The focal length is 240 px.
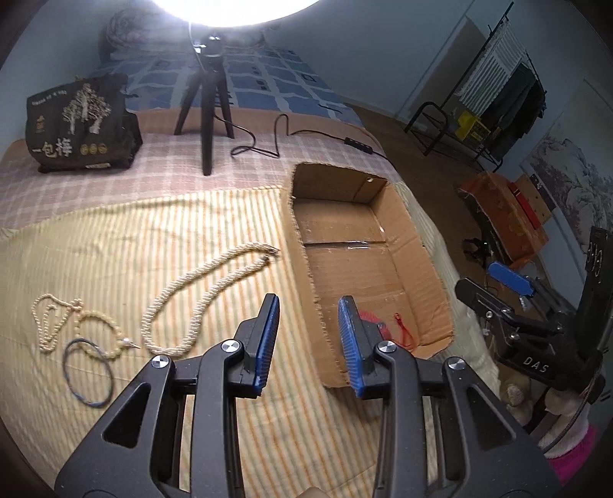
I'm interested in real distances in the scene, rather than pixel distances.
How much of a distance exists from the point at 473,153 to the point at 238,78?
116.46 inches

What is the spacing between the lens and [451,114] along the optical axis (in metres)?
1.773

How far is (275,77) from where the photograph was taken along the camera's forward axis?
694 mm

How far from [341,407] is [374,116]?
1993 mm

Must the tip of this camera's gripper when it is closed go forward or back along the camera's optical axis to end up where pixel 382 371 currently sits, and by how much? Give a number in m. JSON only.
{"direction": "back", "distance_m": 0.064}

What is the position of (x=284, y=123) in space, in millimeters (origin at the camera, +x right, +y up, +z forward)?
(-50, 254, 464)

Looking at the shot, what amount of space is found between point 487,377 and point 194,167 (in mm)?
617

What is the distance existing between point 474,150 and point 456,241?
4.555ft

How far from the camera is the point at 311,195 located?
340 millimetres

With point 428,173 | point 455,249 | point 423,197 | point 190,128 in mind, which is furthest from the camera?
point 428,173

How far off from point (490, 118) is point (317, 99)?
2.017 metres

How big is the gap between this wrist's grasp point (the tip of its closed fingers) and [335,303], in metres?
0.145

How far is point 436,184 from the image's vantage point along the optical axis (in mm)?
1403

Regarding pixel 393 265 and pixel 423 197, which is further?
pixel 423 197

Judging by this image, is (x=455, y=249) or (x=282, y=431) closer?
(x=282, y=431)

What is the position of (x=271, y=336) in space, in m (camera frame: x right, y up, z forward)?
(-0.016, -0.042, 0.098)

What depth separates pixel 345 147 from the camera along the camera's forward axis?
488 millimetres

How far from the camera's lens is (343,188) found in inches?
13.65

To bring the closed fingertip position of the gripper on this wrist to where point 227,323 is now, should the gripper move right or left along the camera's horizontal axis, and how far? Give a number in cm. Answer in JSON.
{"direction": "left", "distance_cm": 8.0}

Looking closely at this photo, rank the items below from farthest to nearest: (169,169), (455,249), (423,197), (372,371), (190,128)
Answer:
1. (423,197)
2. (455,249)
3. (190,128)
4. (169,169)
5. (372,371)

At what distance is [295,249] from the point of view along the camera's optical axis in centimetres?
24.5

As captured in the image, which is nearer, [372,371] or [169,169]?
[372,371]

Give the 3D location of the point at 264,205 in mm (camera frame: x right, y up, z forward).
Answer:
(-58, 50, 316)

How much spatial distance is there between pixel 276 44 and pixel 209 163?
54.42 inches

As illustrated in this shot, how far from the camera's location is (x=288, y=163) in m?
0.391

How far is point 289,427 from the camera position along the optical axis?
177 millimetres

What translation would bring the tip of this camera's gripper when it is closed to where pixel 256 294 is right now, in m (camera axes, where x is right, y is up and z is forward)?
(-0.053, -0.022, 0.113)
